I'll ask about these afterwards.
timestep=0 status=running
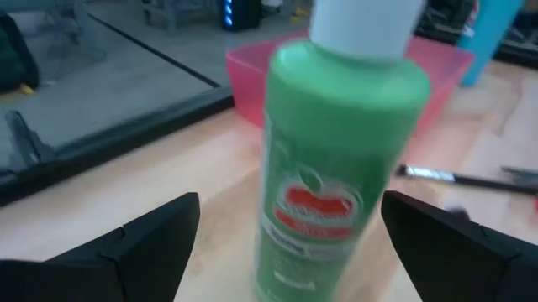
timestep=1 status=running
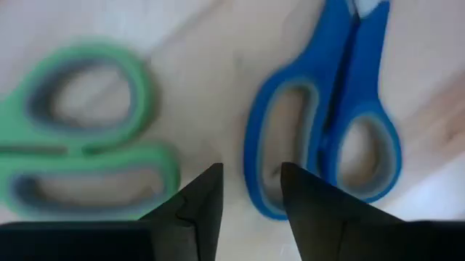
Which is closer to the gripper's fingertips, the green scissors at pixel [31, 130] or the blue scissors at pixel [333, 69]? The blue scissors.
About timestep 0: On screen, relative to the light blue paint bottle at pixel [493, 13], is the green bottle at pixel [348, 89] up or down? Down.
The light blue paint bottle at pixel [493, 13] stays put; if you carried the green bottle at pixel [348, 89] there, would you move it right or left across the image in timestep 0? Right.
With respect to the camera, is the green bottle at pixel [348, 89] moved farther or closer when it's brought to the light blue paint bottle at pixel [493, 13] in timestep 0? Farther.
